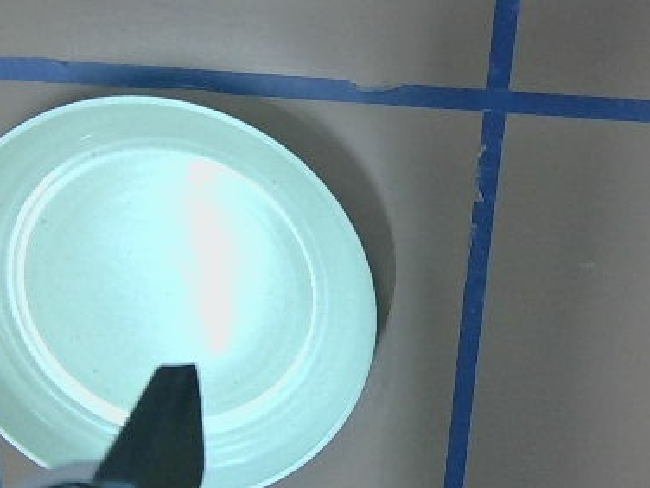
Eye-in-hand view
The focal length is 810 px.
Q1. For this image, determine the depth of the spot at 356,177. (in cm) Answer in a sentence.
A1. I'd estimate 35.9 cm.

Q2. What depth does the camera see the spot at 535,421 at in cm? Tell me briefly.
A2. 39.5 cm, roughly.

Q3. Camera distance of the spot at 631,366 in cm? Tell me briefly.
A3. Somewhere near 38.0 cm.

